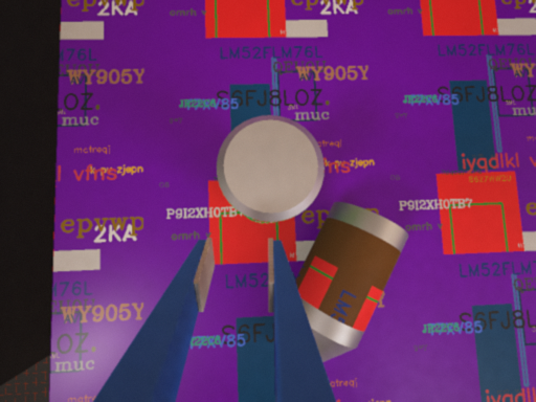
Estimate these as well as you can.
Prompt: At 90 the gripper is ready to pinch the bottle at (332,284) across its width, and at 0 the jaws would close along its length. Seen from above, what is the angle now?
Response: 63°

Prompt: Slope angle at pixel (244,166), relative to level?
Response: 0°

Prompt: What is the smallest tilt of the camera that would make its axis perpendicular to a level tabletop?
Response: 6°

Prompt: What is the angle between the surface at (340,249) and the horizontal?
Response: 35°

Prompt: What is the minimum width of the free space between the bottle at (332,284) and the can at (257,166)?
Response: 3.0 centimeters

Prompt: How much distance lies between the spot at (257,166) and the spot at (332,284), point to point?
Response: 11.4 centimeters

